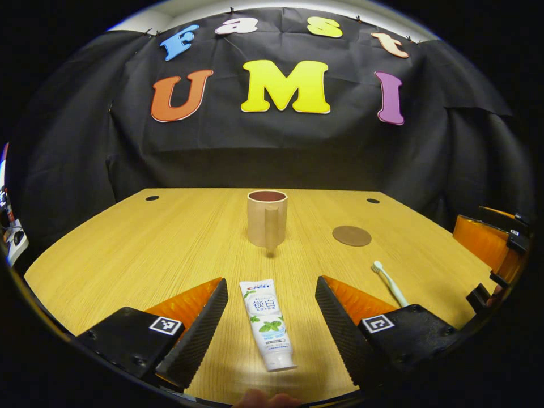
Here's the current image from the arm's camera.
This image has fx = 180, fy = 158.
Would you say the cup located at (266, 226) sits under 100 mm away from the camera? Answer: no
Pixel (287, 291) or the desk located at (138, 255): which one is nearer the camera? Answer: pixel (287, 291)
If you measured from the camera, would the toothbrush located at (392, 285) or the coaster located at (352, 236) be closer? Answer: the toothbrush
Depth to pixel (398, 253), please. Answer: approximately 281 mm
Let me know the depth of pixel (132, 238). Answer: approximately 289 mm
